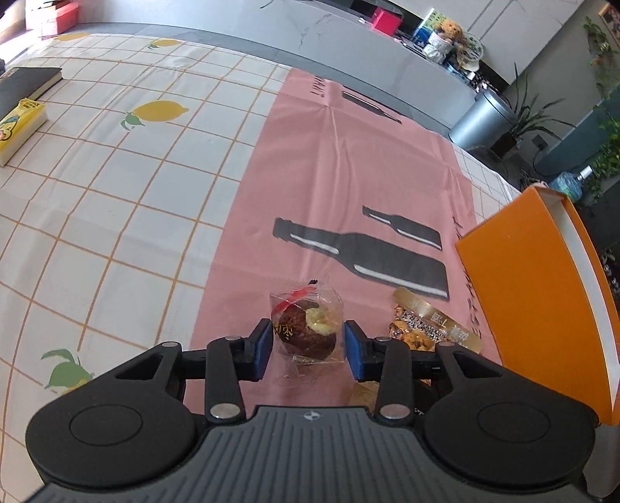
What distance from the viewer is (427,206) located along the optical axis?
0.997 feet

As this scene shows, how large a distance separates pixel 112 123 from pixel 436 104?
169.0 centimetres

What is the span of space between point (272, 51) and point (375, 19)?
2.020 feet

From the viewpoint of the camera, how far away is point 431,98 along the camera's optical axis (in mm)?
1369

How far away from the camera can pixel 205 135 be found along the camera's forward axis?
0.235 m

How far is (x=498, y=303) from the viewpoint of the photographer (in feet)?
0.818

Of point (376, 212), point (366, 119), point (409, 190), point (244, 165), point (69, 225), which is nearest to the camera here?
point (69, 225)

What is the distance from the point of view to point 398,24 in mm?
1134

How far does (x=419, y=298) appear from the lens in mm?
232

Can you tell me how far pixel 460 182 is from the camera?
360mm

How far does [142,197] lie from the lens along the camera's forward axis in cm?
18.6

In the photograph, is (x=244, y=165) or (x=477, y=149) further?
(x=477, y=149)

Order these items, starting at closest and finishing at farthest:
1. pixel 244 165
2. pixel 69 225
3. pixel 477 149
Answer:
pixel 69 225 < pixel 244 165 < pixel 477 149

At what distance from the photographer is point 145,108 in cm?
22.4

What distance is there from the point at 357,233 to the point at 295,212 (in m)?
0.056

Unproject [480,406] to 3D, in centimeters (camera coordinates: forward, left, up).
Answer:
(5.5, -4.1, -3.6)

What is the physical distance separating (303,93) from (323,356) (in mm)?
313

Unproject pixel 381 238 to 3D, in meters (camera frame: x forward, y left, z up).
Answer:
(0.253, -0.063, 0.018)

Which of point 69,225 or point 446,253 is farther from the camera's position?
point 446,253

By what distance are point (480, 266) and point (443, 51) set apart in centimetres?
160.4

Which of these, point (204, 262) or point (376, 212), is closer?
point (204, 262)

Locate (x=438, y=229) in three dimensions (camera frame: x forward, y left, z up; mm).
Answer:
(295, -140, 32)

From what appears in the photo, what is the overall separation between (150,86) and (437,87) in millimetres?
1585
